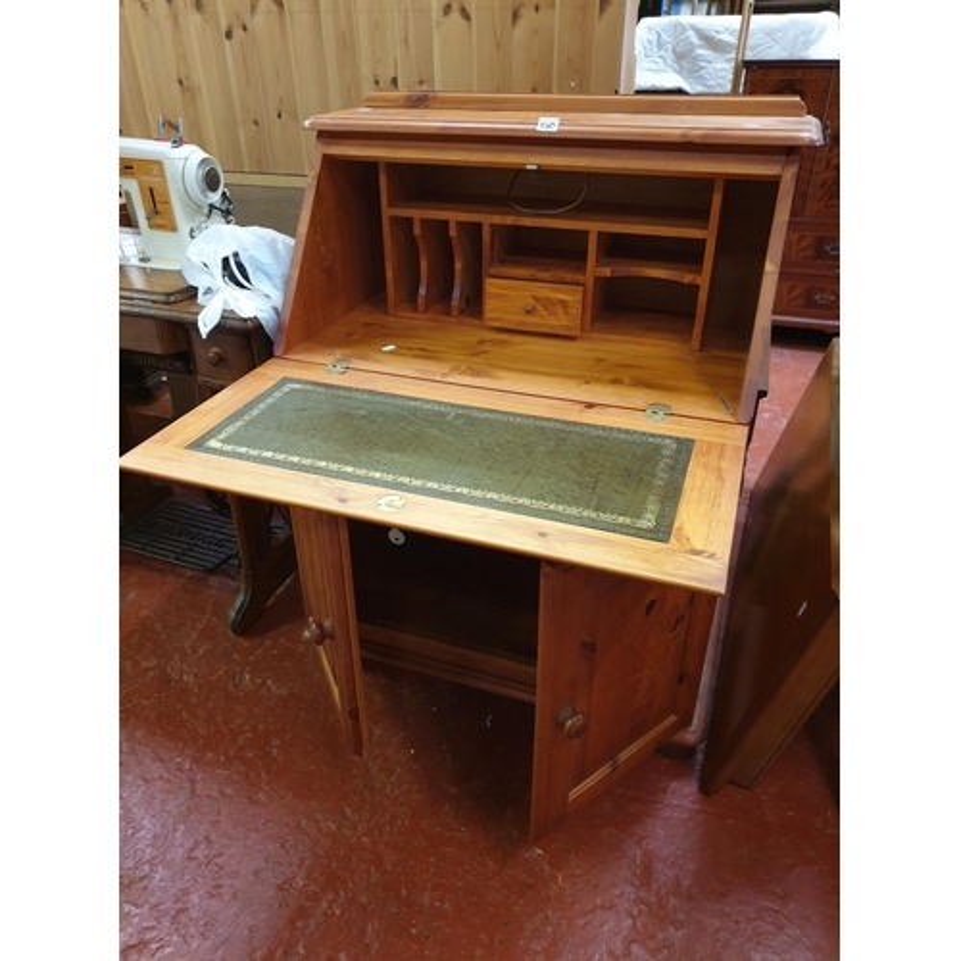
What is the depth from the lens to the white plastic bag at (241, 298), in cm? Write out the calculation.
Edges: (272, 229), (272, 340)
Actual size across the line of sight ≈ 23.6 cm
Size in the image = 340 − 229 = 111 px
Focal length ≈ 710 px
Distance = focal length × actual size ÷ size in the image = 710 × 23.6 ÷ 111 = 151.0 cm
